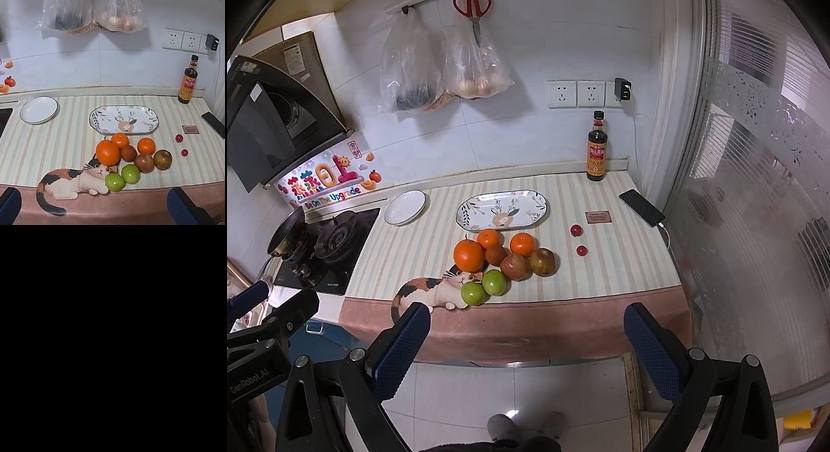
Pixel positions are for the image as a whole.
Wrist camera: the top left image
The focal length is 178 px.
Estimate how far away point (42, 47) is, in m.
0.658
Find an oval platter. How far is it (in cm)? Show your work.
Location: (124, 119)
Endpoints: (89, 120), (158, 120)
Size in the image = 158 - 89 = 69 px
Real size: about 28.2 cm
Distance = focal length * real size / size in the image = 178 * 28.2 / 69 = 72.7 cm
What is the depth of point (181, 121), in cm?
70.6
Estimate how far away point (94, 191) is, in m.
0.533
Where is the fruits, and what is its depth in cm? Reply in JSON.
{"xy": [128, 160], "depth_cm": 56.7}
